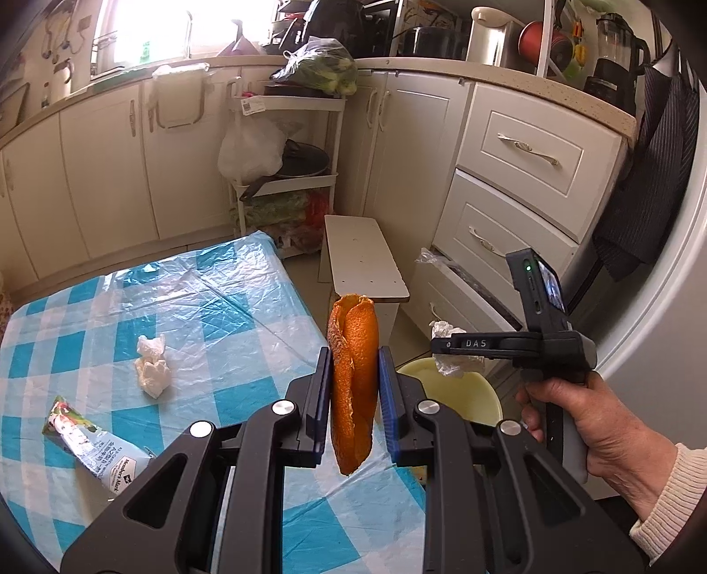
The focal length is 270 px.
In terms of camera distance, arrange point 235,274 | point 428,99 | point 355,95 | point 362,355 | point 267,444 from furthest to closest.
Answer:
point 355,95 → point 428,99 → point 235,274 → point 362,355 → point 267,444

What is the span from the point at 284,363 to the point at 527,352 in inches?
7.98

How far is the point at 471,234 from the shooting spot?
0.570 meters

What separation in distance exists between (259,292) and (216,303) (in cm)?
5.1

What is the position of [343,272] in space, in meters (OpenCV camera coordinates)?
(-0.019, -0.033, 0.624)

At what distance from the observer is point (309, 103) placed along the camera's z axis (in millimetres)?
670

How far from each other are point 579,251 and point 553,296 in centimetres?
31.0

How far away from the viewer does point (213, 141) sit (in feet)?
2.565

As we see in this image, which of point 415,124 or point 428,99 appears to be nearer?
point 428,99

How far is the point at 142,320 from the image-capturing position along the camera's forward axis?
9.25 inches

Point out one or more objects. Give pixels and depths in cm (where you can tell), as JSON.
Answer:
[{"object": "checked-cloth table", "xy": [177, 318], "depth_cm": 24.8}, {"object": "countertop", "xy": [508, 75]}, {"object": "blender", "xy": [614, 58]}]

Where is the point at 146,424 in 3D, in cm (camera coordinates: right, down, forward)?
(-17.2, 11.6, 15.8)

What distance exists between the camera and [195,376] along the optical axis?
206 millimetres

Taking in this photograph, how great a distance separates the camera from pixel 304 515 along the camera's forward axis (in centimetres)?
13.6

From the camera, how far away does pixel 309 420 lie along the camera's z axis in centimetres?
7.7

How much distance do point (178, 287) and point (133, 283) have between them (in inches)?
2.87

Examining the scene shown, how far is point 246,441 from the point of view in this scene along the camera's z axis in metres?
0.062

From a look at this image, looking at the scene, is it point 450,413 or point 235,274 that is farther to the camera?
point 235,274
